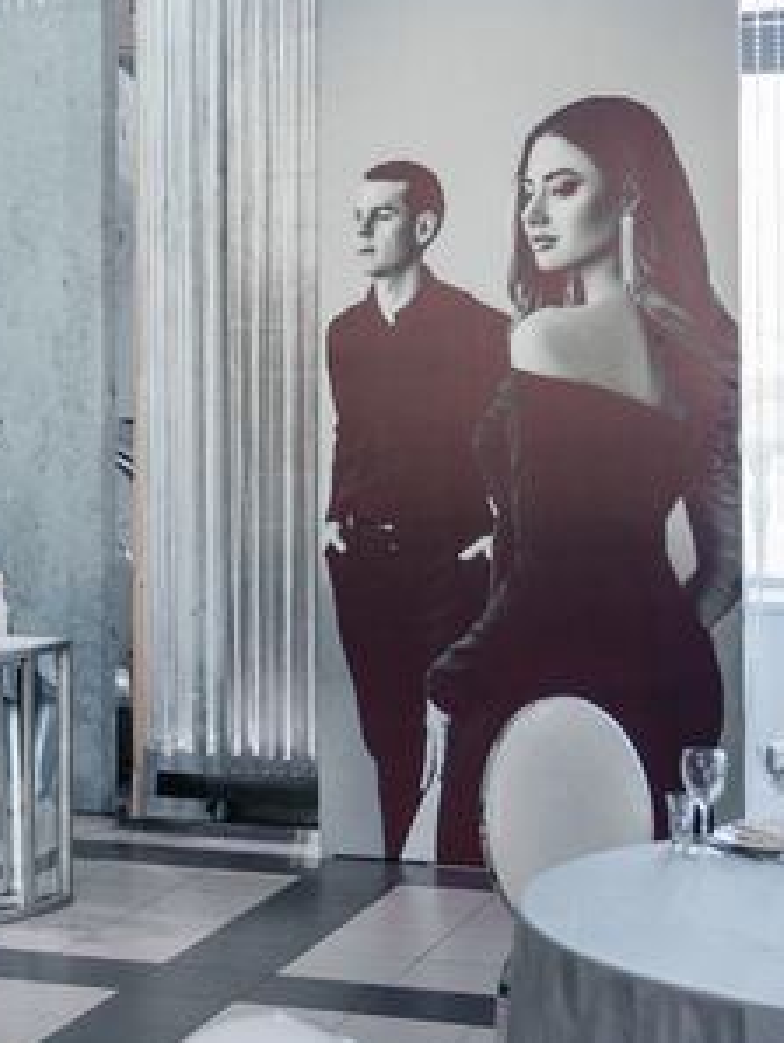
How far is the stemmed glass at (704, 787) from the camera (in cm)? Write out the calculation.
Edge pixels: (705, 747), (705, 840)
Real span: about 15.1 cm
Span in pixels = 840 - 747 = 93 px
Focal length: about 2750 px
Depth = focal length * real span / span in pixels = 2750 * 15.1 / 93 = 446.5 cm
